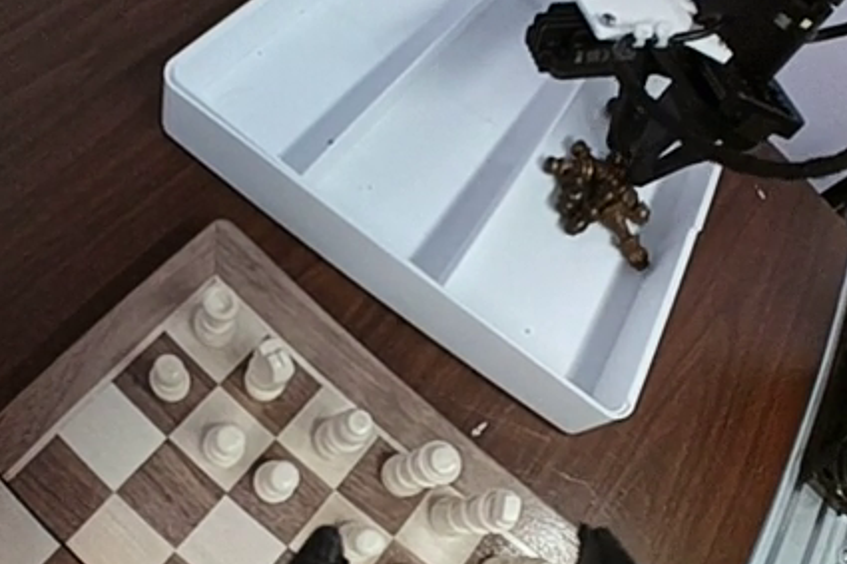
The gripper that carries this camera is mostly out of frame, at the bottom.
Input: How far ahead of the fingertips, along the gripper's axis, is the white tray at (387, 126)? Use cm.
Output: 29
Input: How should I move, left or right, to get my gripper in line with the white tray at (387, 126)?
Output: left
